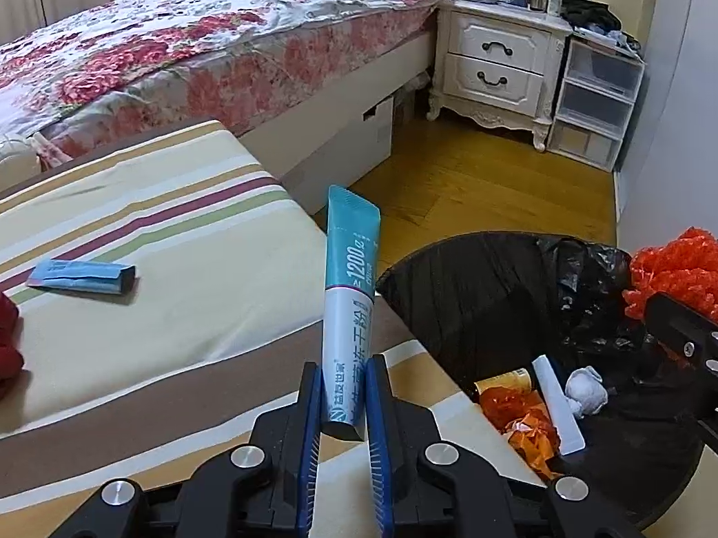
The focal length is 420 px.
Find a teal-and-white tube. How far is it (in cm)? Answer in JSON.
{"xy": [354, 219], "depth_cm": 15.5}
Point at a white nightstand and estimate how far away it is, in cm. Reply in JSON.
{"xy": [499, 57], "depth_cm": 142.5}
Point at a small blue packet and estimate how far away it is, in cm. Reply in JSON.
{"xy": [52, 275], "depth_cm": 20.7}
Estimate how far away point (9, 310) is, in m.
0.178
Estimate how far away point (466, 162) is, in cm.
150.7
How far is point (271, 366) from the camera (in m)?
0.172
